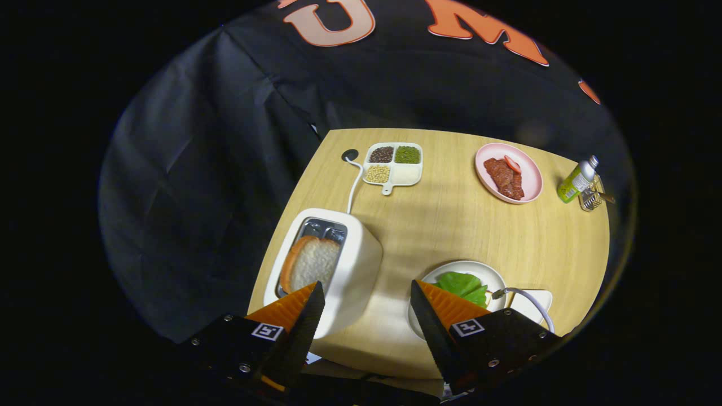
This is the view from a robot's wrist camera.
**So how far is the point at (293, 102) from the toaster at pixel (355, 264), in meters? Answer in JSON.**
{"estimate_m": 0.809}

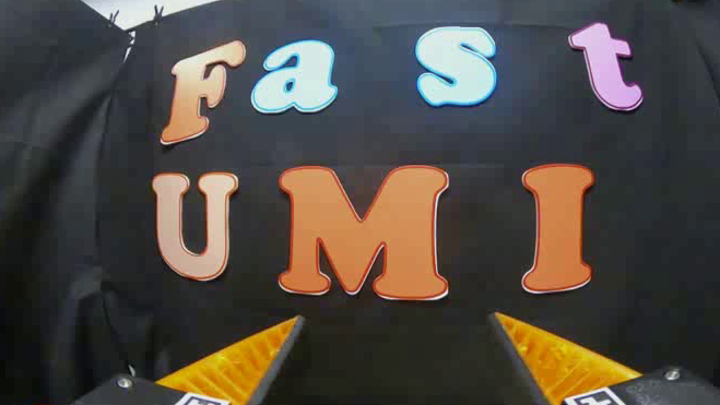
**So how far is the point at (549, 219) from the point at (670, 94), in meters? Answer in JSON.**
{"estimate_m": 0.492}

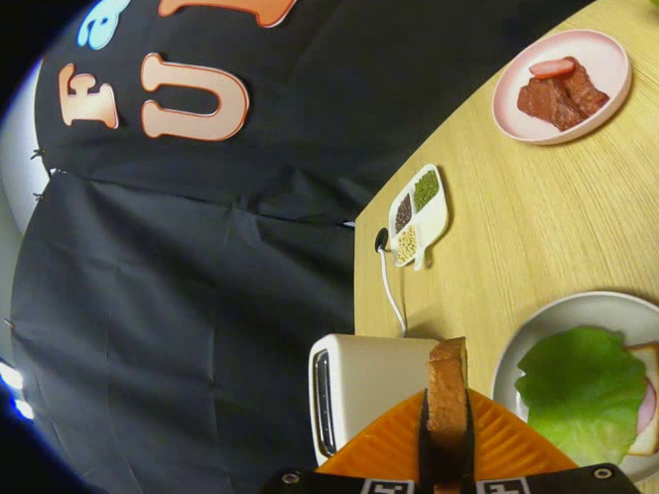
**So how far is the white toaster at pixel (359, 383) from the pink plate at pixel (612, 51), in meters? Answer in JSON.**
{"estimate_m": 0.507}

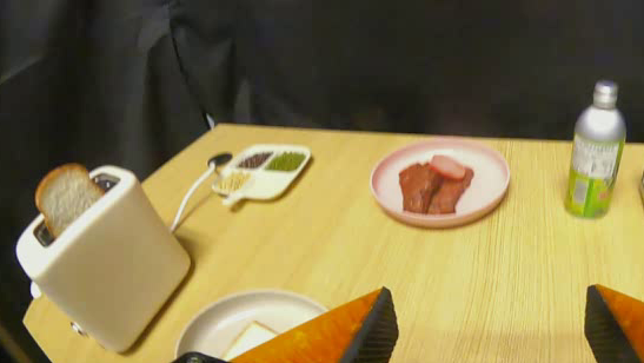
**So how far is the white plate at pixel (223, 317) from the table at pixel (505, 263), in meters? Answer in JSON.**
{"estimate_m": 0.337}

